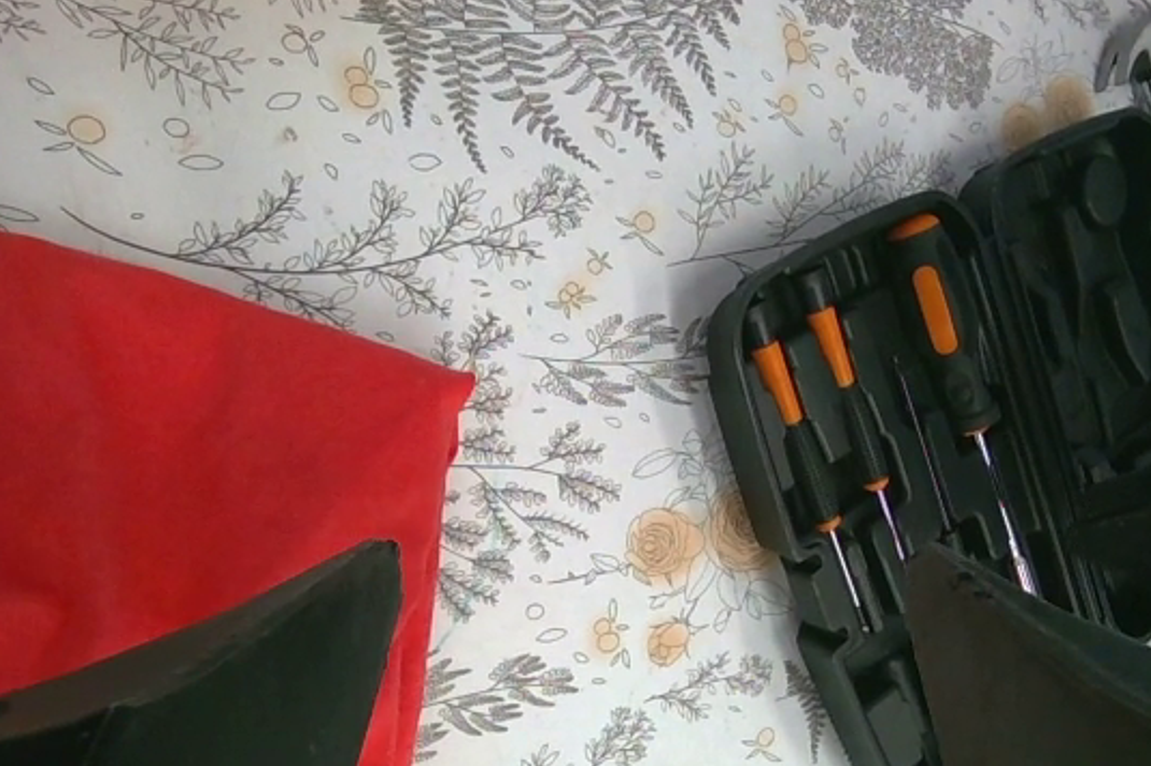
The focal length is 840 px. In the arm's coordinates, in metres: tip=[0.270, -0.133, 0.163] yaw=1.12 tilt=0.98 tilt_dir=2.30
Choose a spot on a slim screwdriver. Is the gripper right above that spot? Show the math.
Slim screwdriver: pixel (810, 470)
Going straight down, the gripper lands at: (447, 509)
Offset right in the picture ≈ 0.136 m
Offset up in the picture ≈ 0.011 m
Picture right, in the arm's axes = (cos(yaw), sin(yaw)) = (cos(1.12), sin(1.12)) = (0.436, 0.900)
Picture up, in the arm's axes = (-sin(yaw), cos(yaw)) = (-0.900, 0.436)
Move = offset right · picture right + offset up · picture up = 0.136 · (0.436, 0.900) + 0.011 · (-0.900, 0.436) = (0.049, 0.127) m
New position = tip + move = (0.270, -0.133) + (0.049, 0.127) = (0.319, -0.006) m
Distance to move = √(0.049² + 0.127²) = 0.136 m
Lined up (within 0.02 m)? 0.136 ≥ 0.02, so no
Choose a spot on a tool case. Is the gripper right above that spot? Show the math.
Tool case: pixel (1083, 272)
Going straight down, the gripper lands at: (447, 509)
Offset right in the picture ≈ 0.295 m
Offset up in the picture ≈ 0.104 m
Picture right, in the arm's axes = (cos(yaw), sin(yaw)) = (cos(1.12), sin(1.12)) = (0.436, 0.900)
Picture up, in the arm's axes = (-sin(yaw), cos(yaw)) = (-0.900, 0.436)
Move = offset right · picture right + offset up · picture up = 0.295 · (0.436, 0.900) + 0.104 · (-0.900, 0.436) = (0.035, 0.311) m
New position = tip + move = (0.270, -0.133) + (0.035, 0.311) = (0.305, 0.178) m
Distance to move = √(0.035² + 0.311²) = 0.313 m
Lined up (within 0.02 m)? 0.313 ≥ 0.02, so no
